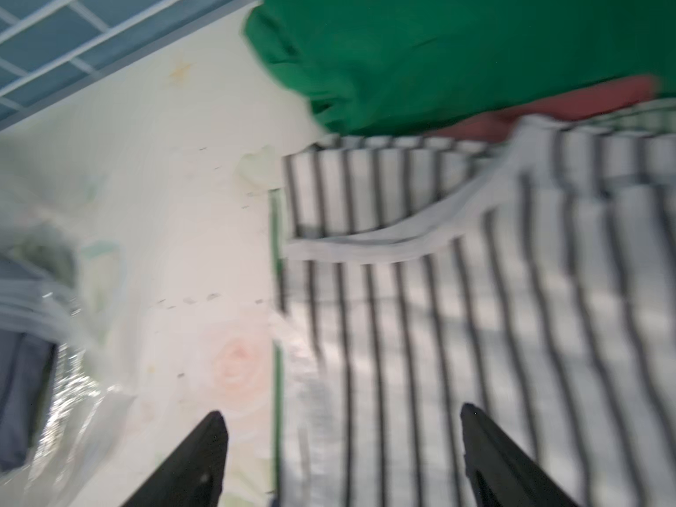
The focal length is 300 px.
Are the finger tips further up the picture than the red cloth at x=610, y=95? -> No.
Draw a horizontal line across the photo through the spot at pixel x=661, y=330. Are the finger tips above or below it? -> Below.
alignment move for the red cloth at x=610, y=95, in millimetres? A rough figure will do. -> Right 161 millimetres, then up 85 millimetres.
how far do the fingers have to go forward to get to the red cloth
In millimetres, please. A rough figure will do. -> 137 millimetres.
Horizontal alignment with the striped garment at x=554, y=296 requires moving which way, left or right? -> Right.
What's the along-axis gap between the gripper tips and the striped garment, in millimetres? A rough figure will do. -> 80 millimetres.
